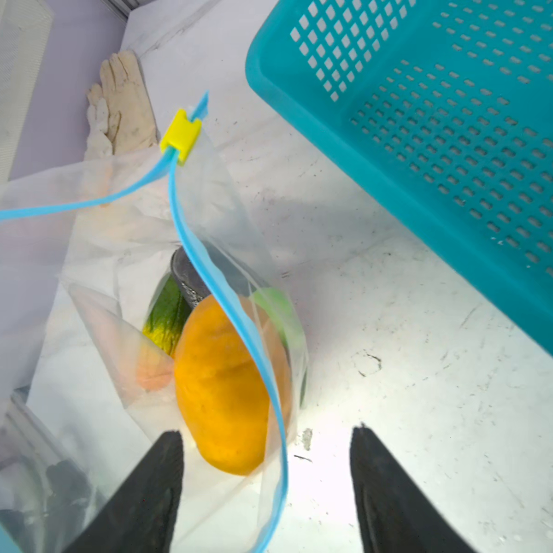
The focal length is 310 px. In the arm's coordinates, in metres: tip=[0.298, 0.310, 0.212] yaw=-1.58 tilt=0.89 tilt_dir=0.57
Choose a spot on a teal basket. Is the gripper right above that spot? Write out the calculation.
Teal basket: pixel (515, 120)
Spot straight below the gripper: (393, 383)
Error right in the picture ≈ 0.106 m
Error up in the picture ≈ 0.183 m
Picture right, in the arm's axes = (cos(yaw), sin(yaw)) = (cos(-1.58), sin(-1.58)) = (-0.009, -1.000)
Picture up, in the arm's axes = (-sin(yaw), cos(yaw)) = (1.000, -0.009)
Move = error right · picture right + error up · picture up = 0.106 · (-0.009, -1.000) + 0.183 · (1.000, -0.009) = (0.182, -0.108) m
New position = tip + move = (0.298, 0.310) + (0.182, -0.108) = (0.480, 0.202) m
Distance to move = √(0.182² + (-0.108)²) = 0.212 m
Lined up (within 0.02 m)? 0.212 ≥ 0.02, so no
